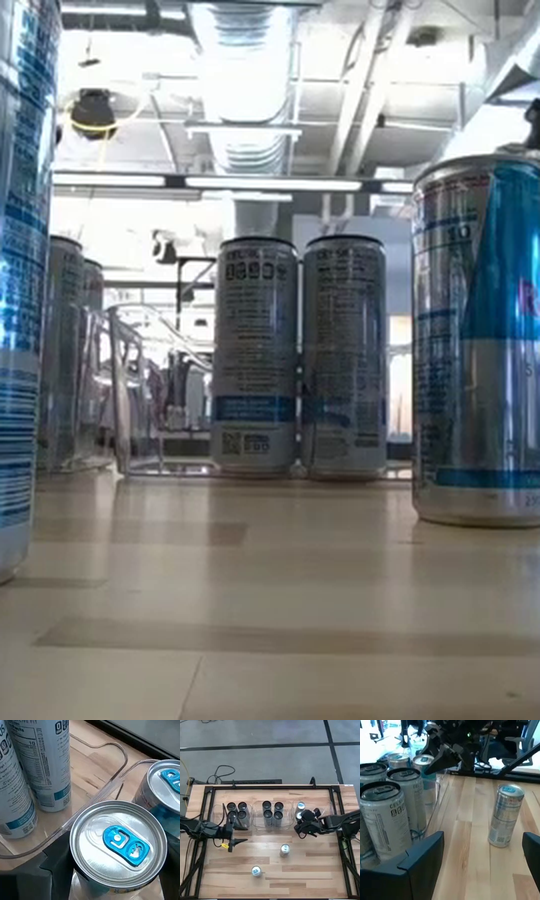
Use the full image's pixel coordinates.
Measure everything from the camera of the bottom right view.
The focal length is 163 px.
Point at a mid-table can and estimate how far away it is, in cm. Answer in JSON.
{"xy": [504, 815], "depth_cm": 32.1}
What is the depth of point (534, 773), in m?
0.702
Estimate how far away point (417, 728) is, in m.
3.556
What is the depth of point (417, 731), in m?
3.569
